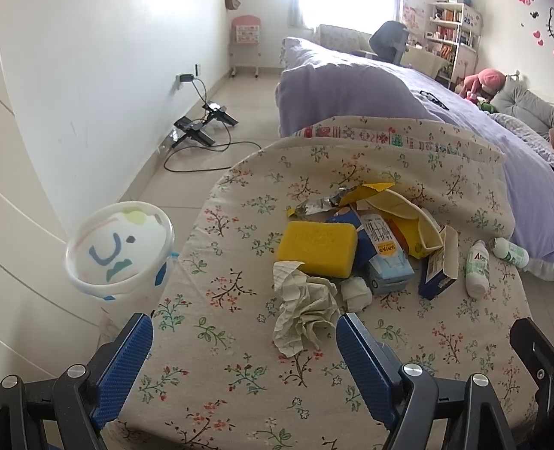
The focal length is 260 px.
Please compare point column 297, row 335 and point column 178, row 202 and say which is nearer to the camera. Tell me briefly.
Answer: point column 297, row 335
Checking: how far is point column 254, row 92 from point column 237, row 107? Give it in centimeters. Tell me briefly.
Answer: approx 49.0 centimetres
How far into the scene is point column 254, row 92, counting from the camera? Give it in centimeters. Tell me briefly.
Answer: Around 208.1 centimetres.
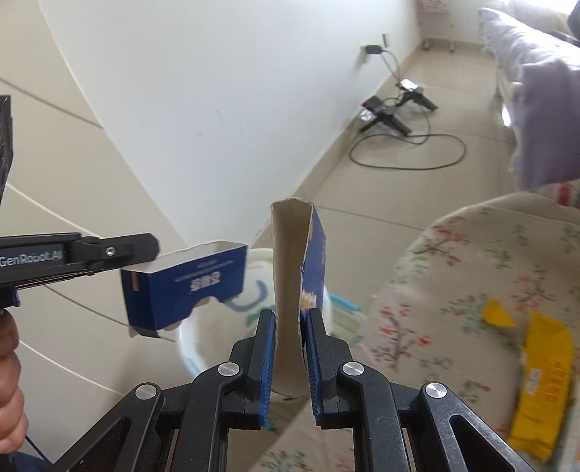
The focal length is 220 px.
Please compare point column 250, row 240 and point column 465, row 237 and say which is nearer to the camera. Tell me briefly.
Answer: point column 465, row 237
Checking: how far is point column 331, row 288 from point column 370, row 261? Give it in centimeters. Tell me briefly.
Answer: approx 12.9 centimetres
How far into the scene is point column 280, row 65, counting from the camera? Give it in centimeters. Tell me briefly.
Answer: Around 57.3 centimetres.
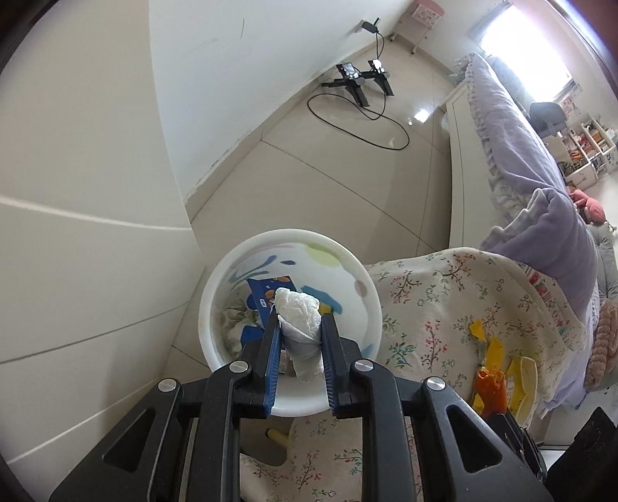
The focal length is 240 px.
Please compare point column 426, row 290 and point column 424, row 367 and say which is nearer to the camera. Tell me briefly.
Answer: point column 424, row 367
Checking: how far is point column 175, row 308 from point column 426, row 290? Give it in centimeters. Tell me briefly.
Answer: approx 39.8 centimetres
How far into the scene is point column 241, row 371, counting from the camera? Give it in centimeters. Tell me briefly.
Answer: Around 7.4 centimetres.
